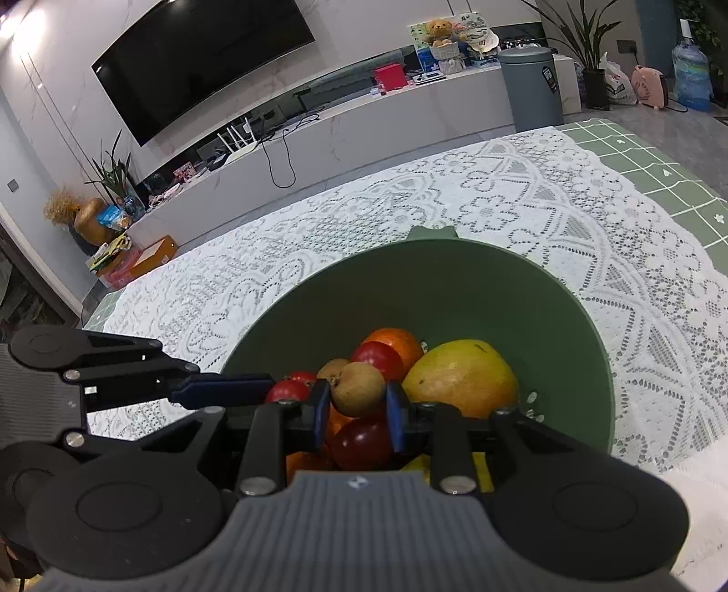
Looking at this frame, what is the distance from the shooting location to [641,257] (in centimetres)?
21.0

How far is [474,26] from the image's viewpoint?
1198 millimetres

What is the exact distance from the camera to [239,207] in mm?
1769

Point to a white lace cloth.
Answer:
(523, 214)

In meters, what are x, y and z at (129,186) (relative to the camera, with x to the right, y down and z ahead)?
(-1.562, -0.821, 1.845)

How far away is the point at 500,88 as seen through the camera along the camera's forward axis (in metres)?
1.26

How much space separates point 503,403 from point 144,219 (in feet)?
7.47

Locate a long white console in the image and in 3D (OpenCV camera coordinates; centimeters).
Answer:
(341,132), at (-7.9, -83.3, 148.3)

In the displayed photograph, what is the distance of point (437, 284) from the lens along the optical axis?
20.3 centimetres

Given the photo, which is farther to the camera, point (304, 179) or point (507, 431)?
point (304, 179)

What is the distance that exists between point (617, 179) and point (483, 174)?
170 millimetres

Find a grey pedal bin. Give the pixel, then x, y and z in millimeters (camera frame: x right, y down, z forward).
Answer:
[529,88], at (710, -901, 1067)

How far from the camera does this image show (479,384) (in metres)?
0.15

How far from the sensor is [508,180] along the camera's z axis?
351mm

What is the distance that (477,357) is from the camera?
0.16m

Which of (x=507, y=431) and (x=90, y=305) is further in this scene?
(x=90, y=305)

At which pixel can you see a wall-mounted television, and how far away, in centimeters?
[201, 58], 128.7 centimeters

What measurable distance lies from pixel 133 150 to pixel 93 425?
6.913ft

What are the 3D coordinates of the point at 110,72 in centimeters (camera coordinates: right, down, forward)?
(-145.6, -137.5, 122.5)

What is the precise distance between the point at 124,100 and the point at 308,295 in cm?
215.1

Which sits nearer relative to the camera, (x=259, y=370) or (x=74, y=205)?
(x=259, y=370)
